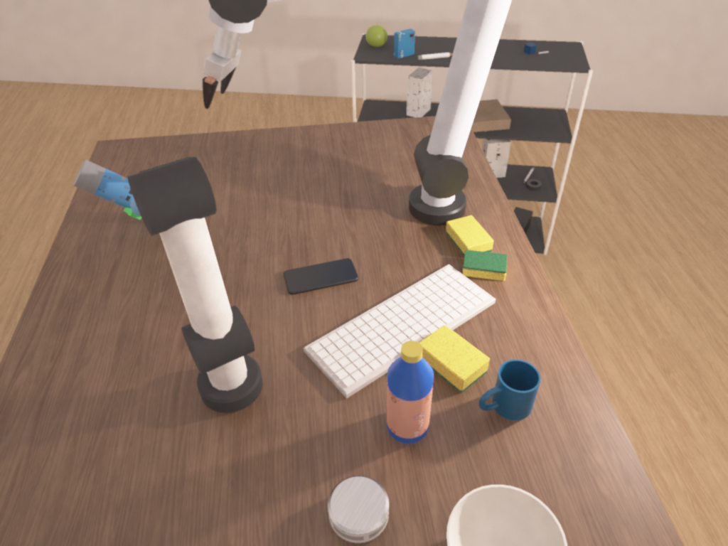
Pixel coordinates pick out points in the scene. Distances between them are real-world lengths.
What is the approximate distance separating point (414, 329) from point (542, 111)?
1.67 metres

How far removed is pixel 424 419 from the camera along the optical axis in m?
0.89

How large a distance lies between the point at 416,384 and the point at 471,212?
2.079 feet

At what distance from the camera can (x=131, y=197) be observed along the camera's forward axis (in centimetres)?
124.5

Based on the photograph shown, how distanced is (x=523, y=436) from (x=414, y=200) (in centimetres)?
60.5

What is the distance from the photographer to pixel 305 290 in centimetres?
116.4

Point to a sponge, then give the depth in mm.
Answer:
(468, 234), 1244 mm

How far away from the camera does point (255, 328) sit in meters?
1.10

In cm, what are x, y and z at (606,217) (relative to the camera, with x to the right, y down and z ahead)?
(116.0, -26.3, 279.5)

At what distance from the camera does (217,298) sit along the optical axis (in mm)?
844

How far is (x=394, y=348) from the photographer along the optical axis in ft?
3.40

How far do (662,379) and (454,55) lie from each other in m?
1.55

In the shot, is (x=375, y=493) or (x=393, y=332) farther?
(x=393, y=332)

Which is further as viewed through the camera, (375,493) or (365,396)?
(365,396)

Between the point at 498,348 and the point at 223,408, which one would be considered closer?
the point at 223,408

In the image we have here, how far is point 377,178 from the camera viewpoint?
1465 millimetres

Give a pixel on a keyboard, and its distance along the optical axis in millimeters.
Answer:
[394,325], 1080 millimeters

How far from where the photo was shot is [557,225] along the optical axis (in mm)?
2758

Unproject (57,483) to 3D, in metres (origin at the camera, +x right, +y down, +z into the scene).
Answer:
(-0.460, 0.315, 0.877)
